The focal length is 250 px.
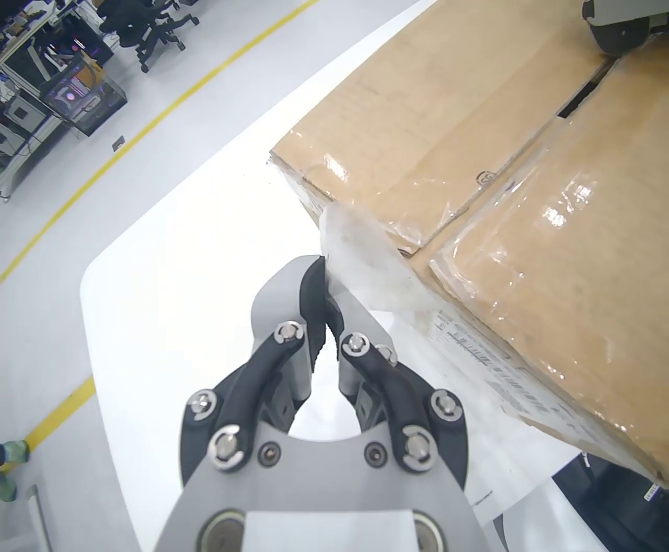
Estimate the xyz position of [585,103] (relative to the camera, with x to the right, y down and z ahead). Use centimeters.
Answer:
(12.4, -8.4, 10.5)

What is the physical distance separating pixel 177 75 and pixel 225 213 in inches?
92.54

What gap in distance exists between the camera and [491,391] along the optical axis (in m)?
0.223

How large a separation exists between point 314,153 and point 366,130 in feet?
0.109

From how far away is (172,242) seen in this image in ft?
1.302

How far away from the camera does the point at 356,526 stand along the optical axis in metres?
0.052

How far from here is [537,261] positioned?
3.71 inches

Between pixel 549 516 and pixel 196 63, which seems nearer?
pixel 549 516

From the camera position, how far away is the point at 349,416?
25.0 centimetres

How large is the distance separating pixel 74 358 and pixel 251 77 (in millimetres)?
1961

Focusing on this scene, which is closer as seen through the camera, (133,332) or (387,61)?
(387,61)

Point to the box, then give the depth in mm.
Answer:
(443, 105), 135 mm

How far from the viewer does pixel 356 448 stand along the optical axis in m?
0.063

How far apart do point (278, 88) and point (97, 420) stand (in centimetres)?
198.5

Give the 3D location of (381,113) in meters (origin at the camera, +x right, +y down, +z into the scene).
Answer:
(0.033, -0.099, 0.145)

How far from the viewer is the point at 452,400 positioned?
0.251 ft

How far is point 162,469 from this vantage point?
28.4 centimetres
